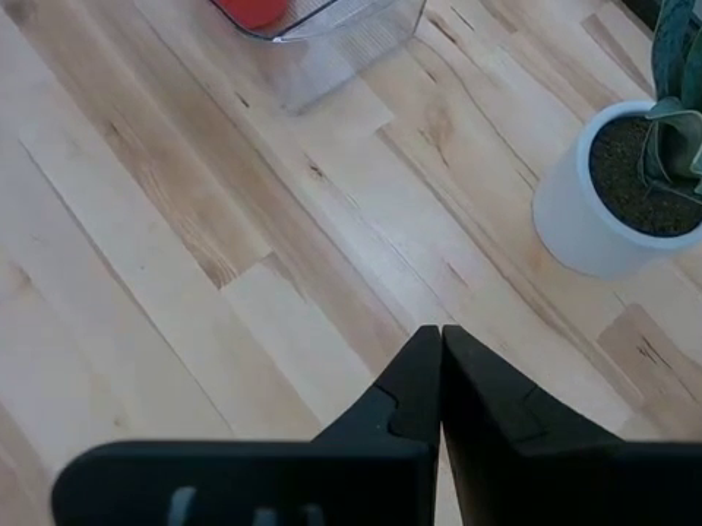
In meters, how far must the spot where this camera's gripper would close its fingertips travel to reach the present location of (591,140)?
0.222

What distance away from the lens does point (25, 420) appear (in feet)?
0.995

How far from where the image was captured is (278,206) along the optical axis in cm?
33.8

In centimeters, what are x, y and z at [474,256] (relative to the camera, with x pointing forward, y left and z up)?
(32.9, -8.8, 0.5)

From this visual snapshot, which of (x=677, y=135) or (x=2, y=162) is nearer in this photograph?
(x=677, y=135)

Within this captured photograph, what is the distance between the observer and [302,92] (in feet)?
1.182

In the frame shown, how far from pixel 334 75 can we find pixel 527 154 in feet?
0.522

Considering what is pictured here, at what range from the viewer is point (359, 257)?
0.329 m

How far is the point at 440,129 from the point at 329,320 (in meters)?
0.166

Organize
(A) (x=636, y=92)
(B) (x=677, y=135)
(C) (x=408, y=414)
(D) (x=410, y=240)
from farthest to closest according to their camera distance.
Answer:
(A) (x=636, y=92)
(D) (x=410, y=240)
(B) (x=677, y=135)
(C) (x=408, y=414)

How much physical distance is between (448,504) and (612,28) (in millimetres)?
396

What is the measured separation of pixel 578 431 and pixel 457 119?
0.331 m

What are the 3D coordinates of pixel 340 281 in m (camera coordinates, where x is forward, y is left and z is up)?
(0.325, 0.006, -0.012)

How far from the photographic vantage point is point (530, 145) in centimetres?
35.1

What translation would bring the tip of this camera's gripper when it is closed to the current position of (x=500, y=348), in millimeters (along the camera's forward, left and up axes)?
(205, -81, -39)

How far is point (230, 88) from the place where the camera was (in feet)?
1.185

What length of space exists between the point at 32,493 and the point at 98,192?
19.0cm

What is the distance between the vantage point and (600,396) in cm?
30.4

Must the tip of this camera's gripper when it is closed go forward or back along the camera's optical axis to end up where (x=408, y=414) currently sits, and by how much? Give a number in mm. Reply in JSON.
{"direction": "back", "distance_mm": 44}

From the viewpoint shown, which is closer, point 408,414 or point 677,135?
point 408,414

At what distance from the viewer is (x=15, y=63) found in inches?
14.36

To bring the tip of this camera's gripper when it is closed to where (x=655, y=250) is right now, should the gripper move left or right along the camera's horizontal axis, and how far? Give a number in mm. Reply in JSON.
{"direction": "right", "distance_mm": 156}

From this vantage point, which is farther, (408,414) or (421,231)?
(421,231)

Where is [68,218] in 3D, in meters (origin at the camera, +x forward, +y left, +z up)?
(0.335, 0.188, 0.030)

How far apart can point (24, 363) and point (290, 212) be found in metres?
0.189

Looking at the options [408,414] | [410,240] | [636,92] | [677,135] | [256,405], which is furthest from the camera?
[636,92]

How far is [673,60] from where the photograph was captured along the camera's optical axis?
0.623ft
